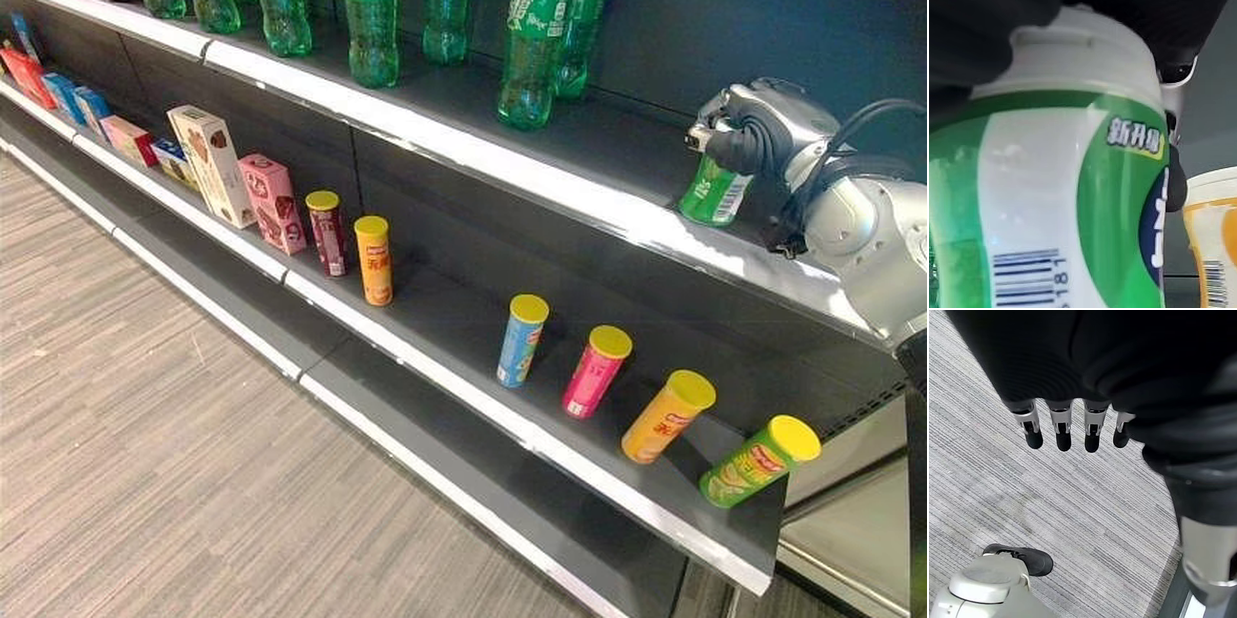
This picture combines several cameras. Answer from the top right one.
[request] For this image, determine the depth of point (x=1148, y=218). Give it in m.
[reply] 0.069m.
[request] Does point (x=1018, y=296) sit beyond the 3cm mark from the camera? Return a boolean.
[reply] True
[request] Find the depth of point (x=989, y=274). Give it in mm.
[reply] 59mm.
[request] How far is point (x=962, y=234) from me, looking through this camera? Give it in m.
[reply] 0.063m.
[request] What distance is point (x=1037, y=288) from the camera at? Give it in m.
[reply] 0.057m.
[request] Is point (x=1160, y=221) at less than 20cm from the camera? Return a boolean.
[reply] True
